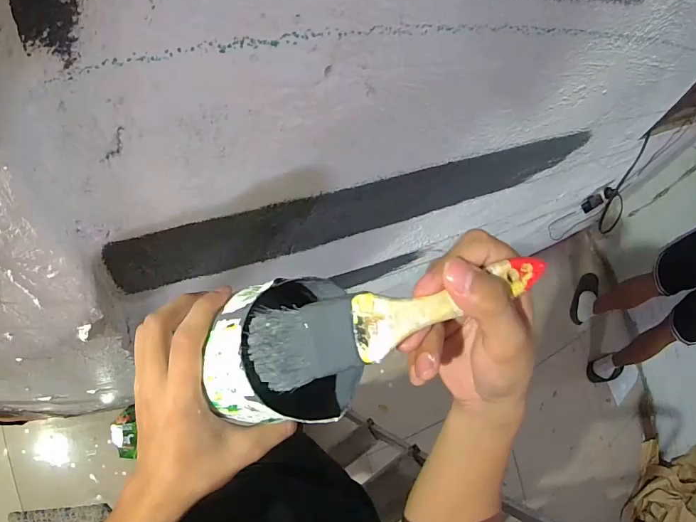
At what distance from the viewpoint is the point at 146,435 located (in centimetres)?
24.6

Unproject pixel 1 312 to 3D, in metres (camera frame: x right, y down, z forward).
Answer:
(-0.228, 0.044, 0.226)

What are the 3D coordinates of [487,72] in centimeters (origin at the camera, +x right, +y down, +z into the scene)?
(10.8, -12.8, 28.4)

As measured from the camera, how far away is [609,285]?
2196 mm

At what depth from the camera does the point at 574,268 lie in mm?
2297

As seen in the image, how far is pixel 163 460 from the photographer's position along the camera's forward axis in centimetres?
23.9

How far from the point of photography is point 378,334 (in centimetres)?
22.4

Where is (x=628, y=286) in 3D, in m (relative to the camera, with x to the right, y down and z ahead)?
(1.732, 0.215, 2.263)

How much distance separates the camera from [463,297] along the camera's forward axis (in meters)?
0.220

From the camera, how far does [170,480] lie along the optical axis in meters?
0.240

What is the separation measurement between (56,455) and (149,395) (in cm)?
128.9

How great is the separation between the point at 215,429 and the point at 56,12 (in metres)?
0.242

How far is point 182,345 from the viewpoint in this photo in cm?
23.4

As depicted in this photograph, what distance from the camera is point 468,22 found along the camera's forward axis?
227mm
